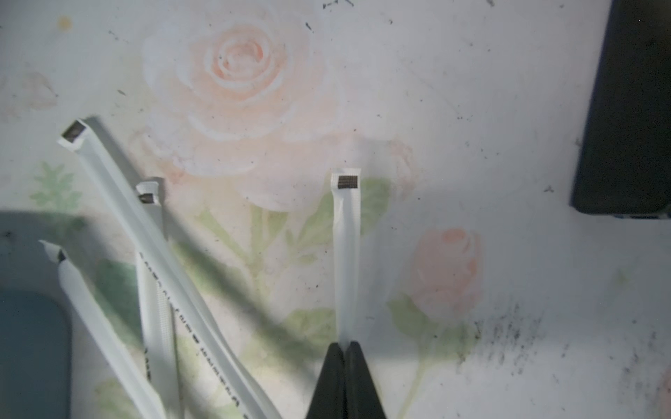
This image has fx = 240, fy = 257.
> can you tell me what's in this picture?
a dark gripper is at the end of one white paper-wrapped straw on a floral surface, with three more on the left, a black object at the upper right and a blue-grey one at the lower left.
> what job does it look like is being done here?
picking up or placing wrapped straws
> Could you work out the distance between the single straw near (347, 246) and the point at (109, 161) in inches? Leave out the unit.
4.9
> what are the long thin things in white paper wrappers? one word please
straws
> How far does the camera sit from the single straw near (347, 246) in inches? Leave out the unit.
5.0
